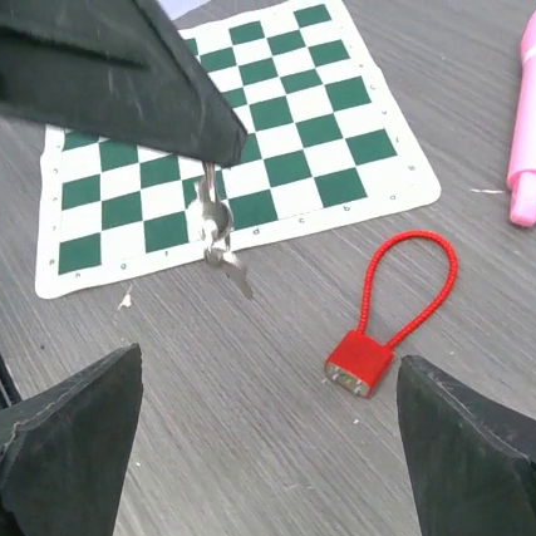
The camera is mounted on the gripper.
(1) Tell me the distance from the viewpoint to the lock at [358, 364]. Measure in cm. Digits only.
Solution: 33.7
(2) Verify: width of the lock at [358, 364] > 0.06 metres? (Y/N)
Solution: N
